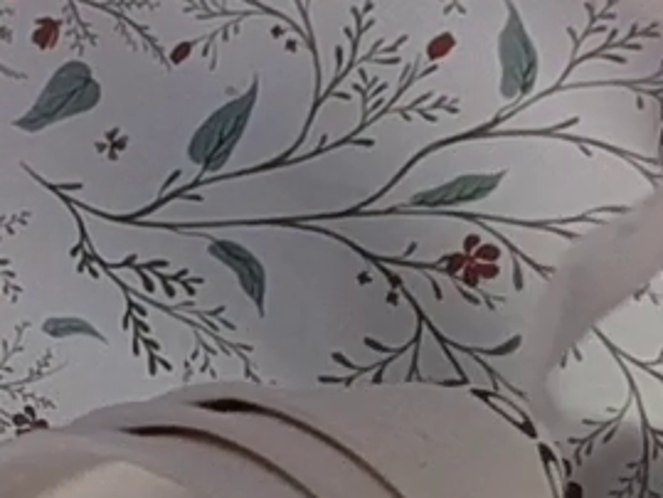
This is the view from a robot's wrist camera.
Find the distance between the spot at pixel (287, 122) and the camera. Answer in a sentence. I'd estimate 0.266m.
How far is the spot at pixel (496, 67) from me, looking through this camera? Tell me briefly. 0.256m or so.
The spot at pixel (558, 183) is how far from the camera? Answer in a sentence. The camera is 0.253m from the spot at pixel (558, 183).
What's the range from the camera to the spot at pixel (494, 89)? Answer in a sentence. It's roughly 0.256m from the lens.
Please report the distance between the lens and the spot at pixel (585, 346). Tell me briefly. Looks like 0.251m.
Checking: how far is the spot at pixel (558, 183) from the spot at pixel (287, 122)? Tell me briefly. Straight line: 0.087m.
